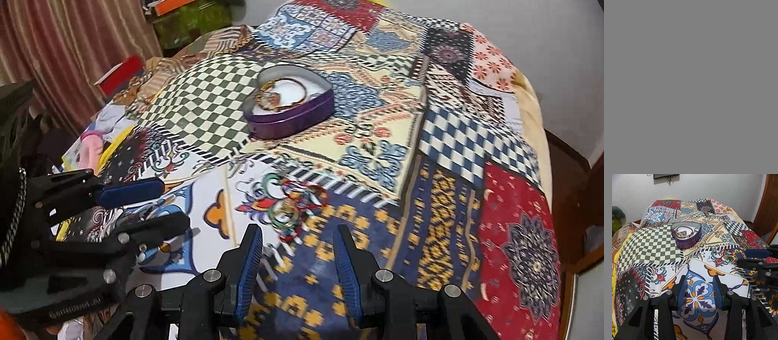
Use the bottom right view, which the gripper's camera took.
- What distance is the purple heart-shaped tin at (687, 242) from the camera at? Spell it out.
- Two hundred eighteen millimetres
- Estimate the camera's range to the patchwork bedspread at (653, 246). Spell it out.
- Two hundred thirty-three millimetres
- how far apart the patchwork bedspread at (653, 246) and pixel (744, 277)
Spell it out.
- Two hundred fifty-six millimetres
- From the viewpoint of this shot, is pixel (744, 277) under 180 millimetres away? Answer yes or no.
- Yes
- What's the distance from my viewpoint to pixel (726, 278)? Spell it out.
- One hundred thirty-six millimetres
